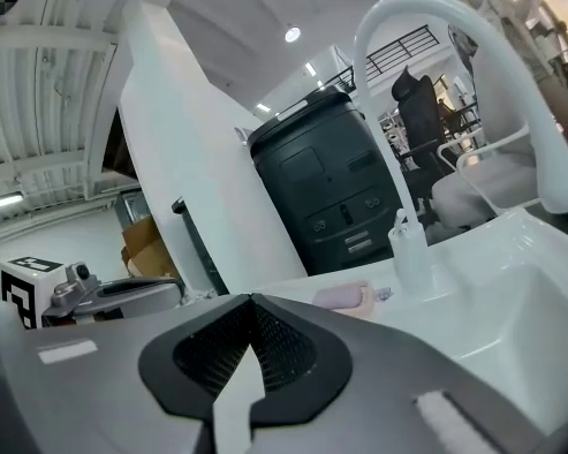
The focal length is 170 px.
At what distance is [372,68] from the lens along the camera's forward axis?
3.74 m

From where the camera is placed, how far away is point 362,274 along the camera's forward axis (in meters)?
0.36

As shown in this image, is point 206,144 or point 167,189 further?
point 167,189

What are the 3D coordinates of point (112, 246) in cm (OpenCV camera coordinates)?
(-336.1, 47.2, 246.5)

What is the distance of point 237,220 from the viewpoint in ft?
1.73

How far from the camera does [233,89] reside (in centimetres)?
384.7

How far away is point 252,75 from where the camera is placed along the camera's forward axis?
3767 millimetres

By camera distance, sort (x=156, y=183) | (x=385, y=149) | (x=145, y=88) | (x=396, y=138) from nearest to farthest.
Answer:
1. (x=385, y=149)
2. (x=145, y=88)
3. (x=156, y=183)
4. (x=396, y=138)

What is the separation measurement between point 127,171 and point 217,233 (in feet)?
9.30

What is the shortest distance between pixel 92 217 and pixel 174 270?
3037mm

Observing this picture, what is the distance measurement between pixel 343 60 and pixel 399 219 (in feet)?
20.35

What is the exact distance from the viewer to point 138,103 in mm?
978

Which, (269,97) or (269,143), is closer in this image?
(269,143)

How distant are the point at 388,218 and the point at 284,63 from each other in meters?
5.54

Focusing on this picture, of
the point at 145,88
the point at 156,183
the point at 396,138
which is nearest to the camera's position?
the point at 145,88

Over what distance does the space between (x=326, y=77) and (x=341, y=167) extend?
572.7 centimetres

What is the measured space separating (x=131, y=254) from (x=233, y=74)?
193.28 inches

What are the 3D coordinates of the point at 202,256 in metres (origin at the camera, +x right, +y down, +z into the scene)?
(-0.561, 0.214, 1.119)

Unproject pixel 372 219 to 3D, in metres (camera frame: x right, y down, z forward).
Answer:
(0.355, -0.025, 0.678)

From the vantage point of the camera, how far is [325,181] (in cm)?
67.9

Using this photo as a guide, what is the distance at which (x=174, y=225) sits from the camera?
1.16 metres

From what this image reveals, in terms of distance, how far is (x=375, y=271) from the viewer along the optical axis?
34.8 cm
